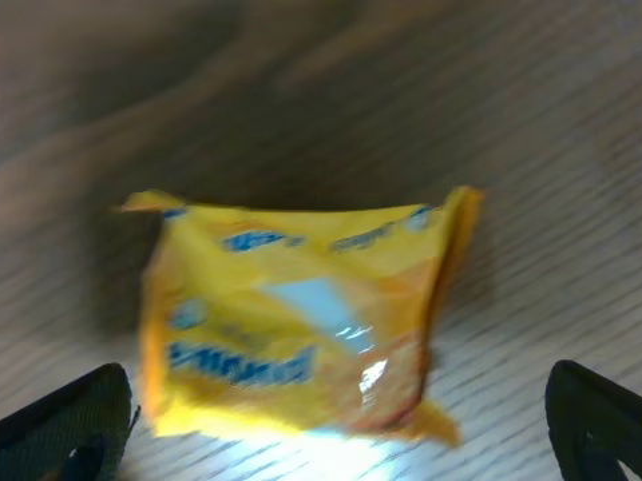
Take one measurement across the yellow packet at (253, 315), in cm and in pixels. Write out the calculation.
Physical size ≈ 6.2 cm
Endpoints: (142, 315), (432, 315)
Apparent size = 432 − 142 = 290 px
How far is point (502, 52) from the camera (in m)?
0.106
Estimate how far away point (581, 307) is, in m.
0.117
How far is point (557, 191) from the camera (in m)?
0.112
